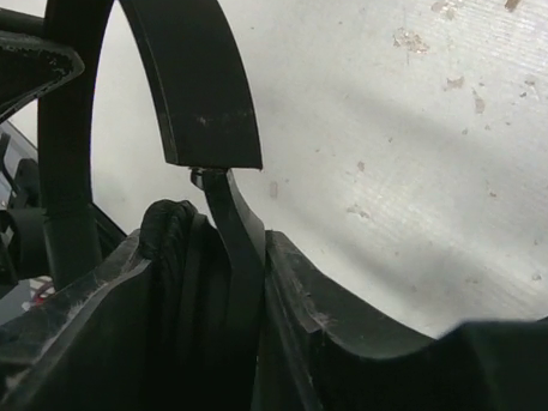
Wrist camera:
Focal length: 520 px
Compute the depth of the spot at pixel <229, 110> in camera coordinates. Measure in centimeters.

roughly 12.3 cm

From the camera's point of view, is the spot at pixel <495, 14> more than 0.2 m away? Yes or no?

yes

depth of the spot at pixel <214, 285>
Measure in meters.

roughly 0.123 m

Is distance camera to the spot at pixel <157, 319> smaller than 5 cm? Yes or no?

no

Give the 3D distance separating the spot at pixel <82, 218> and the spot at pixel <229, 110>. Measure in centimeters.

roughly 14.5 cm

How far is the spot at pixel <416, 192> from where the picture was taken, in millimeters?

roughly 295 mm

